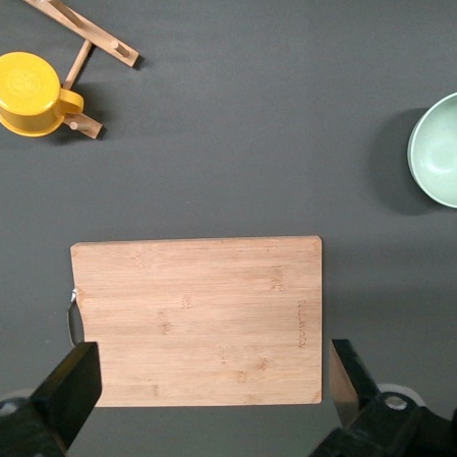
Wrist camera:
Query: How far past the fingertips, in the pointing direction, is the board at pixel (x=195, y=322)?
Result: Approximately 36.3 cm.
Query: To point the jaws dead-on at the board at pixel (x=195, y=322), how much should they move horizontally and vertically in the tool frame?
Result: It's 5.2 cm to the left and 11.3 cm down.
